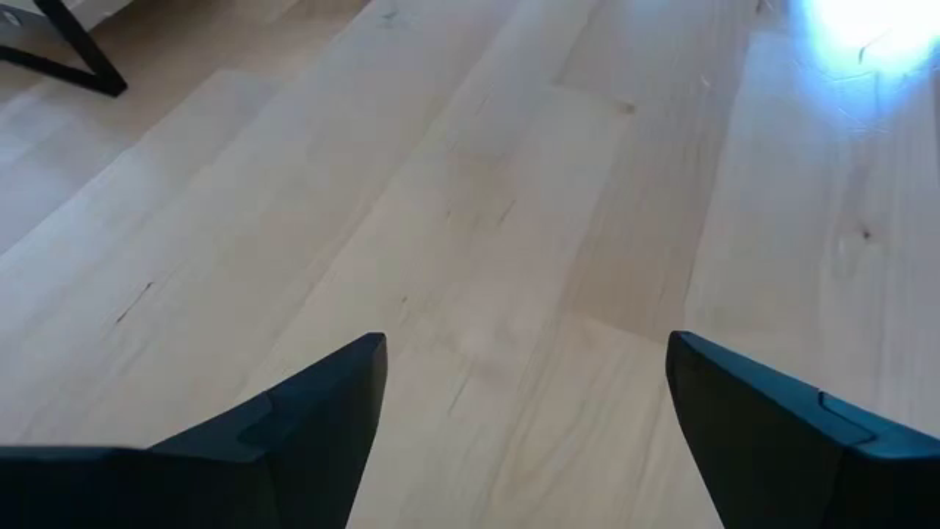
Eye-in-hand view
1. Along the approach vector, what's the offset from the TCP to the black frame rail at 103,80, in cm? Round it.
about 18 cm
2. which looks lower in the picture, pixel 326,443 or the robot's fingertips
pixel 326,443
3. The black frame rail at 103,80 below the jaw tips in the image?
no
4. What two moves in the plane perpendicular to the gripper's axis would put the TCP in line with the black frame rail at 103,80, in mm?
left by 215 mm, up by 65 mm
